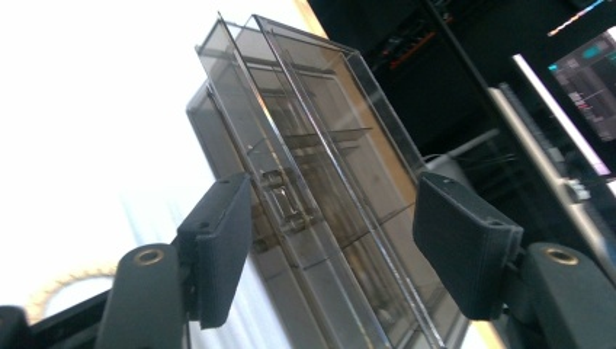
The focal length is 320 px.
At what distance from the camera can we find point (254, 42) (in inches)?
7.83

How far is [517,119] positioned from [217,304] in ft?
4.602

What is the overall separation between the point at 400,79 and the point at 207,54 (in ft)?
6.174

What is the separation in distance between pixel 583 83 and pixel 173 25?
1.629 meters

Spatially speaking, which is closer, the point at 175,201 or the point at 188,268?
the point at 188,268

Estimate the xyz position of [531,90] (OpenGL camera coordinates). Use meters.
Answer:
(1.025, 0.383, -1.437)

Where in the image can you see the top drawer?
[305, 181]

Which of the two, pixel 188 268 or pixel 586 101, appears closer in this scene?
pixel 188 268

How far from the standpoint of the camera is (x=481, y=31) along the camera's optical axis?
1.592m

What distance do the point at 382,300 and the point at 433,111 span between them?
1.780 m

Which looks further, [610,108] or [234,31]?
[610,108]

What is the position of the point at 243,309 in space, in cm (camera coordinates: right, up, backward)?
(-4.3, -9.1, -21.2)

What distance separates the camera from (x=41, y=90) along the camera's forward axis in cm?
19.3

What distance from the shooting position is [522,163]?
3.375ft

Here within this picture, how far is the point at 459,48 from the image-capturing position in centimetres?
108.5

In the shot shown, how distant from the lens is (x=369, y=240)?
0.566ft

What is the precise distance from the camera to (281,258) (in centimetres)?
21.5

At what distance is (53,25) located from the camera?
21.9 centimetres
